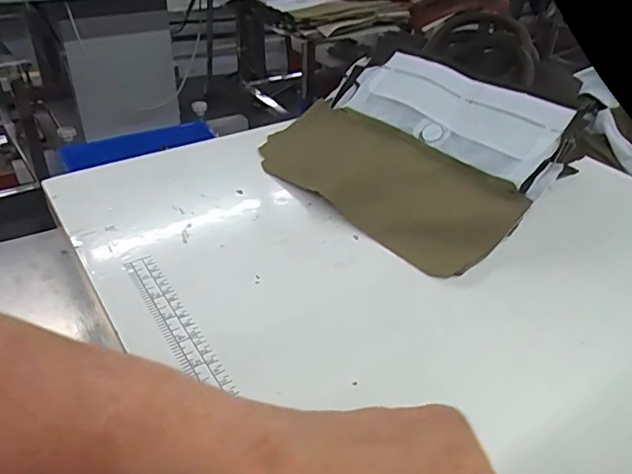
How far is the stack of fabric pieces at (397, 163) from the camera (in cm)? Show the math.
Endpoints: (317, 100), (515, 227)
True size ≈ 23.2 cm
Apparent size = √((515 - 317)² + (227 - 100)²) = 235 px
Focal length ≈ 530 px
Distance = focal length · true size / apparent size = 530 · 23.2 / 235 = 52.3 cm
